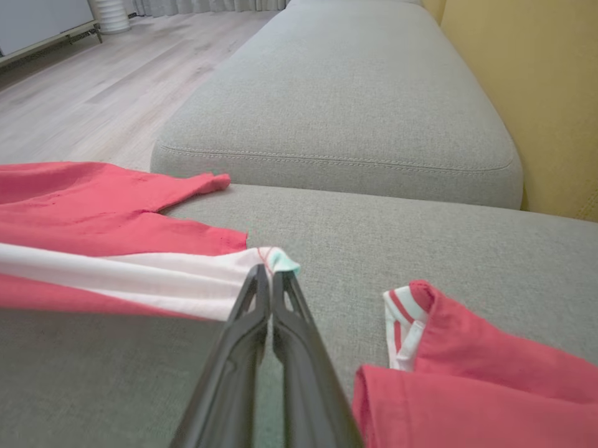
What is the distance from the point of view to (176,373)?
0.158 metres

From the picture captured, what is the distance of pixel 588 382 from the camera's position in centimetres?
14.2

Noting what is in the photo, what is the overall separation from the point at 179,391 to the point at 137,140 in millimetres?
1247

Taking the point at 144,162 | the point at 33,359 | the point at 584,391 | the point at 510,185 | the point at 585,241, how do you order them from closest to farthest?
the point at 584,391
the point at 33,359
the point at 585,241
the point at 510,185
the point at 144,162

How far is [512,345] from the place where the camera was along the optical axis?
0.484 ft

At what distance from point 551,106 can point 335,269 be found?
423 millimetres

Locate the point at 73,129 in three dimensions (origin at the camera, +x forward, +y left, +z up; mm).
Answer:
(1272, 987, 422)

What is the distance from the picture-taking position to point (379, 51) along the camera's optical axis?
2.181 ft

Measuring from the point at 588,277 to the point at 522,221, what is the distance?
0.073 metres

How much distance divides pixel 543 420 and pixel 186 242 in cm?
21.3

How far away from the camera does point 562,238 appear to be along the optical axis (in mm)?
276

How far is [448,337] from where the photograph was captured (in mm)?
149

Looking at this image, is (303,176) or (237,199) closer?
(237,199)

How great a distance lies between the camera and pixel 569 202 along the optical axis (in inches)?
15.77

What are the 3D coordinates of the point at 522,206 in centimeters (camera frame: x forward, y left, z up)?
(46.1, -31.3, 2.3)

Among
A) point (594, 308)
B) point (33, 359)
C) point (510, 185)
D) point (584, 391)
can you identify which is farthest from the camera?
point (510, 185)

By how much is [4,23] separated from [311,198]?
96.89 inches

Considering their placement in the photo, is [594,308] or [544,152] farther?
[544,152]

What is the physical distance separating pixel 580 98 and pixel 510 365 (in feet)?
1.320

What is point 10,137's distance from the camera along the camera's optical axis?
123.2cm

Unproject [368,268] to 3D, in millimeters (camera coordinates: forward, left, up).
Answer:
(225, -49, -32)

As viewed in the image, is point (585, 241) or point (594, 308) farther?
point (585, 241)

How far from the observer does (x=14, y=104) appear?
1520 mm
